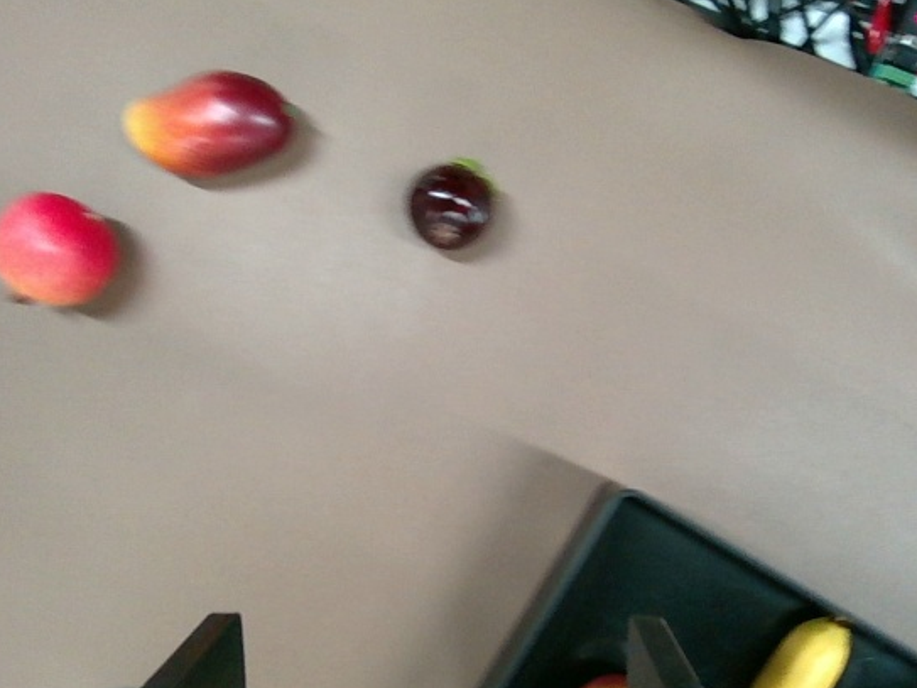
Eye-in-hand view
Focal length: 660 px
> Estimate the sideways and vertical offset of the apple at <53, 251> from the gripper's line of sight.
Needs 28.5 cm left and 14.2 cm up to point at the apple at <53, 251>.
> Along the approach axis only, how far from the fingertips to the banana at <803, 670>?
27.2 cm.
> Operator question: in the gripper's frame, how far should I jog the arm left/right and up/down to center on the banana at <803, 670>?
The alignment correction needed for the banana at <803, 670> in the gripper frame is 23.5 cm right and 14.7 cm down.
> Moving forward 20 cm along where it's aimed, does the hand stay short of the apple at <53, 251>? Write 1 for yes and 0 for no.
1
